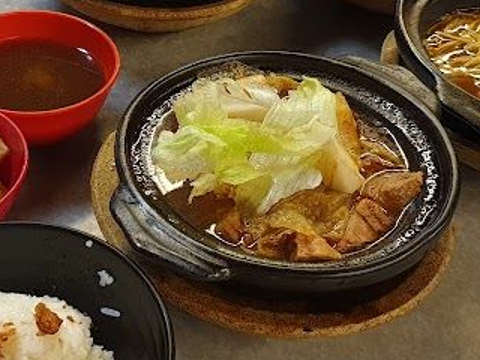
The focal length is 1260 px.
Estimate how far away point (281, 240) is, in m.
0.69
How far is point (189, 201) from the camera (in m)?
0.71
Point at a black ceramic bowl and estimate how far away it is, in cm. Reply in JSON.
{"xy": [264, 273], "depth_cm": 65.9}
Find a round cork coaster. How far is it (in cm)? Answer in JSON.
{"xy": [264, 308], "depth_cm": 66.9}
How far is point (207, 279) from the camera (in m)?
0.66
